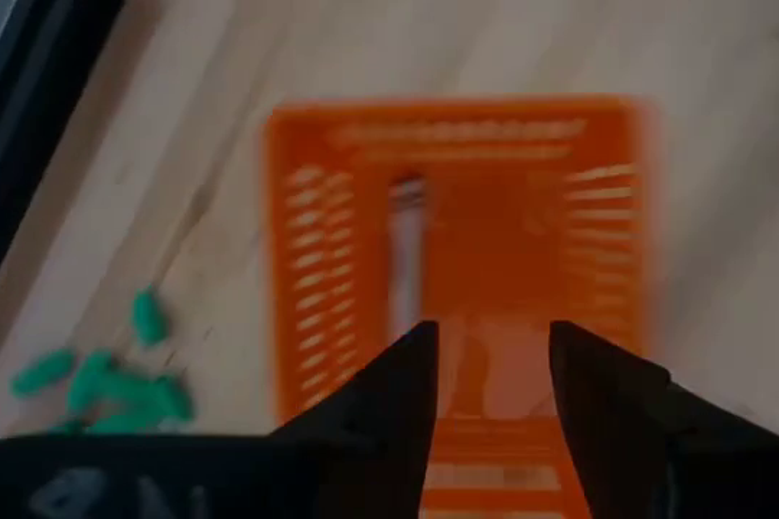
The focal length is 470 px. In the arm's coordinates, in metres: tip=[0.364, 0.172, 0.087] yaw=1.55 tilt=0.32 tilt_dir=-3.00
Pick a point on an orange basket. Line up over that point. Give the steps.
Orange basket: pixel (459, 211)
Where the gripper would land: (497, 303)
Gap right in the picture: about -0.015 m
Gap up in the picture: about 0.038 m
Picture right, in the arm's axes = (cos(yaw), sin(yaw)) = (cos(1.55), sin(1.55)) = (0.021, 1.000)
Picture up, in the arm's axes = (-sin(yaw), cos(yaw)) = (-1.000, 0.021)
Move = gap right * picture right + gap up * picture up = -0.015 * (0.021, 1.000) + 0.038 * (-1.000, 0.021) = (-0.038, -0.014) m
Target = tip + move = (0.364, 0.172) + (-0.038, -0.014) = (0.326, 0.158) m
Length of the move = sqrt((-0.038)^2 + (-0.014)^2) = 0.040 m
Already lined up (within 0.02 m)? 0.040 >= 0.02, so no
